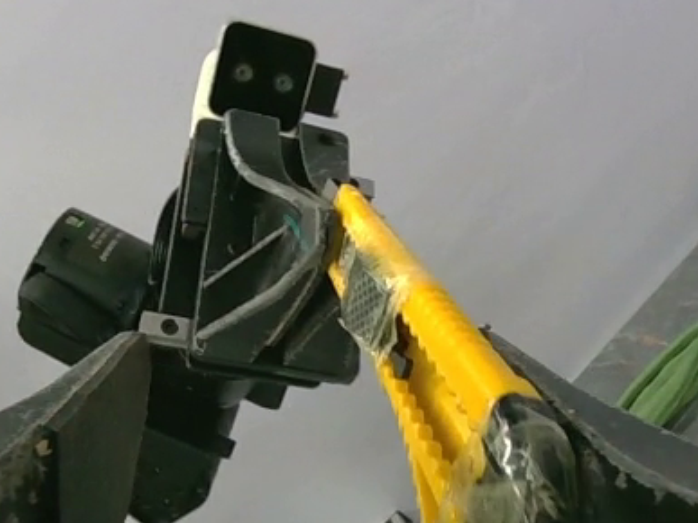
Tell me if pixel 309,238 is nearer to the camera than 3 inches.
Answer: Nope.
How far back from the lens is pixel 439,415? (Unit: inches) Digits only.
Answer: 4.6
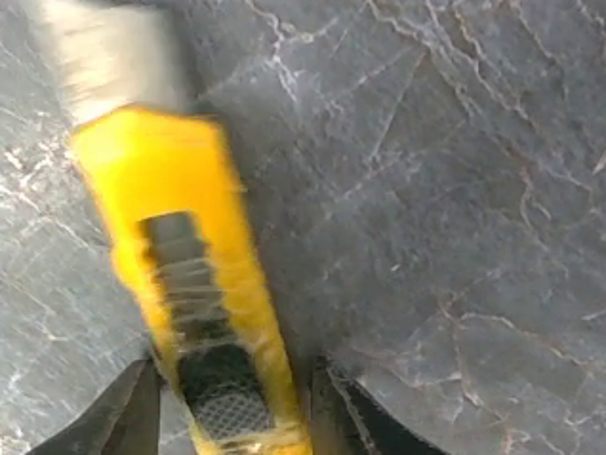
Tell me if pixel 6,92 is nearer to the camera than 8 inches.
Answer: Yep.
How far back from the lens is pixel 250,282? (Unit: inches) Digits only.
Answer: 5.1
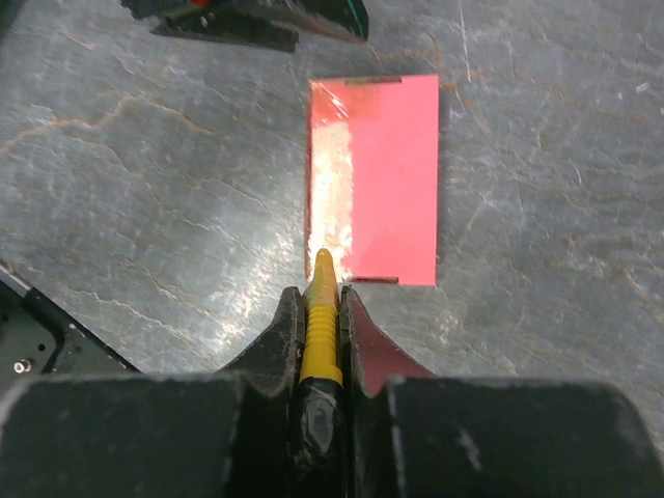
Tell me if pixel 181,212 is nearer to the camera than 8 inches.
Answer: Nope.
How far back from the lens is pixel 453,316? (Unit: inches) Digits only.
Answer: 10.6
